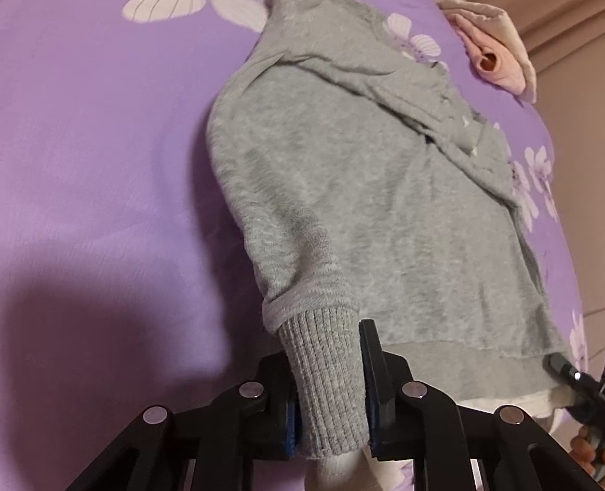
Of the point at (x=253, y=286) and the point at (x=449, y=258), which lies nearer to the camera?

The point at (x=253, y=286).

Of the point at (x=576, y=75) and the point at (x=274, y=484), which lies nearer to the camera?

The point at (x=274, y=484).

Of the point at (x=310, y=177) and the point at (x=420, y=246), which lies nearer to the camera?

The point at (x=310, y=177).

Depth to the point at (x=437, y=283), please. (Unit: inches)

8.1 inches.

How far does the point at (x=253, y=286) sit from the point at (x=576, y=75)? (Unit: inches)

72.1 inches.

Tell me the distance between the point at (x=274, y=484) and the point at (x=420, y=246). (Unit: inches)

6.9 inches.

